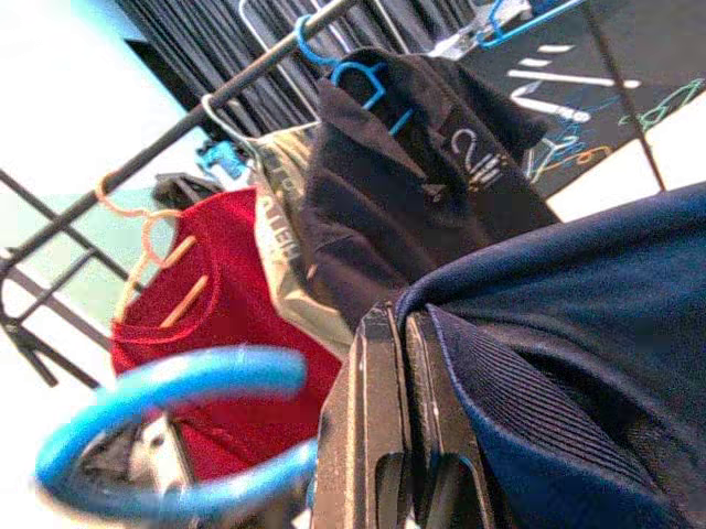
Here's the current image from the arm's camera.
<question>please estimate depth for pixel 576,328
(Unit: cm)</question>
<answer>10.3 cm</answer>
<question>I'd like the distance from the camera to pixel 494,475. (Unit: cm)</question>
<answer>6.3 cm</answer>
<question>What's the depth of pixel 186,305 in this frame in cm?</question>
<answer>61.1 cm</answer>
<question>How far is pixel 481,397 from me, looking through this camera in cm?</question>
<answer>6.9 cm</answer>
